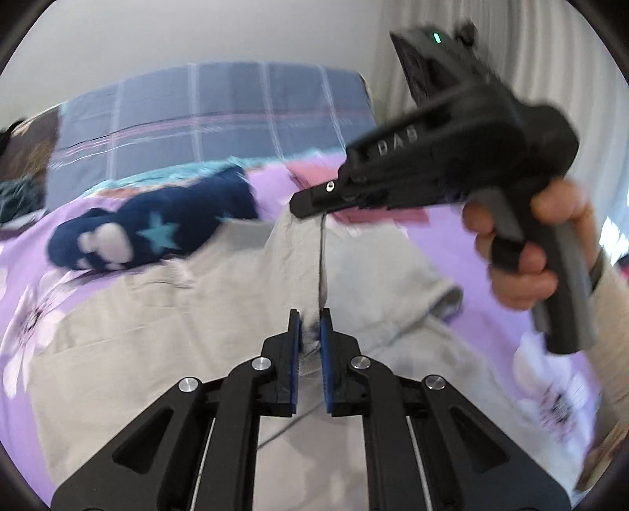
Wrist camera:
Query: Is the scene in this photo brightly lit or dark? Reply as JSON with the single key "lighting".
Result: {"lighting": "brightly lit"}
Query: How far are the blue-grey checked blanket at (212, 114) and the surface at (396, 453) from each other?
Result: about 97.8 centimeters
Query: Does the purple flowered bedsheet at (464, 244) or the surface at (244, 196) sit farther from the camera?
Result: the purple flowered bedsheet at (464, 244)
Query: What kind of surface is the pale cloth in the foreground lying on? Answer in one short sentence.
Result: It is lying on a purple sheet with a flower pattern.
Query: From the pale beige garment at (165, 326), how far is the purple flowered bedsheet at (464, 244)?
Result: about 47.4 centimeters
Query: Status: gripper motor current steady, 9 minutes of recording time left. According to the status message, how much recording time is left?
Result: 9 minutes
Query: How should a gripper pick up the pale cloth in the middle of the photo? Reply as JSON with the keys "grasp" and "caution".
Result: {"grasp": "pinch a raised fold between the fingertips", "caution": "lift slowly so the soft fabric does not slip or snag"}
